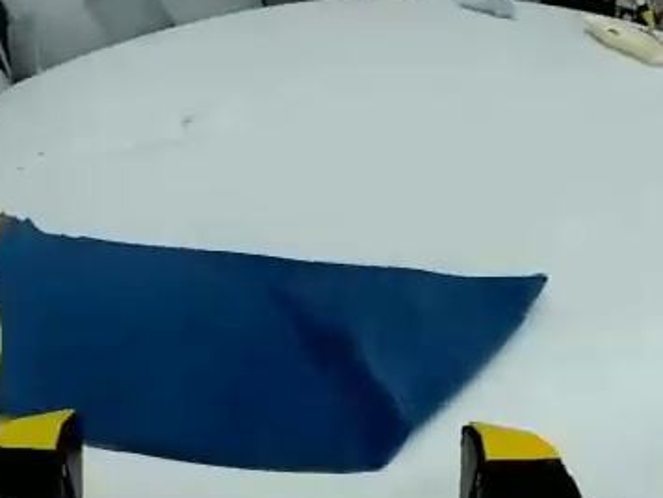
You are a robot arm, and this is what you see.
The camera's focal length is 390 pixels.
Operator: Looking at this photo, what's the depth of the surface at (504, 121)? Use cm.
Robot: I'd estimate 32.5 centimeters.
Operator: Looking at this photo, what's the depth of the surface at (238, 257)? Use cm.
Robot: I'd estimate 22.6 centimeters.
Operator: Looking at this photo, what's the depth of the surface at (526, 314)? Use cm.
Robot: I'd estimate 18.6 centimeters.
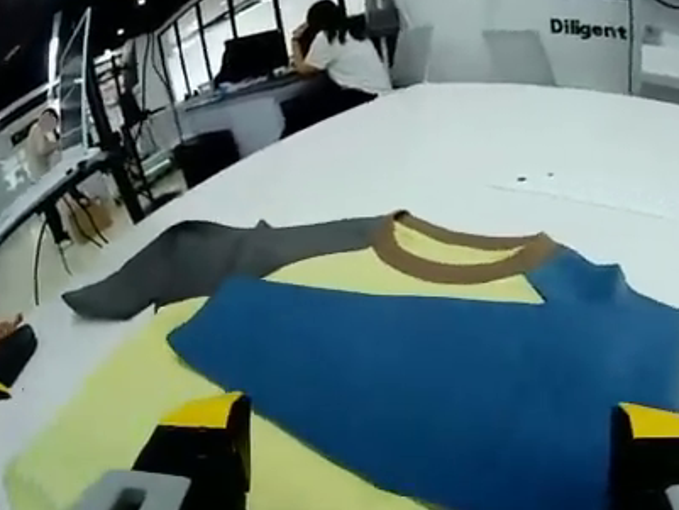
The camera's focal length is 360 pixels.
Operator: Looking at this photo, what's the depth of the surface at (280, 290)? Use cm.
Robot: I'd estimate 25.8 centimeters.
Operator: Looking at this photo, what's the depth of the surface at (464, 339)? Use cm.
Robot: I'd estimate 17.8 centimeters.
Operator: Looking at this photo, what's the depth of the surface at (500, 400)? Use cm.
Robot: I'd estimate 14.2 centimeters.
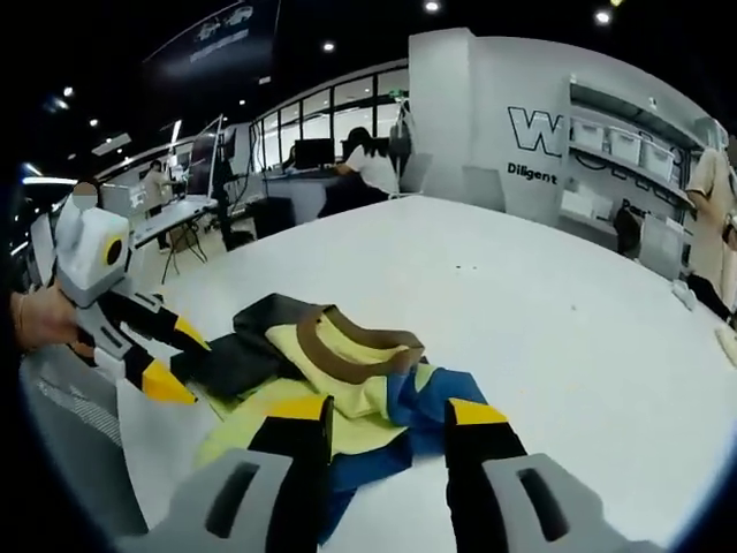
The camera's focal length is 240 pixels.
Operator: Looking at this photo, what's the depth of the surface at (487, 270)? Use cm.
Robot: I'd estimate 42.9 centimeters.
Operator: Looking at this photo, what's the depth of the surface at (424, 494)? Use cm.
Robot: I'd estimate 13.0 centimeters.
Operator: Looking at this photo, what's the depth of the surface at (525, 387)? Use cm.
Robot: I'd estimate 20.8 centimeters.
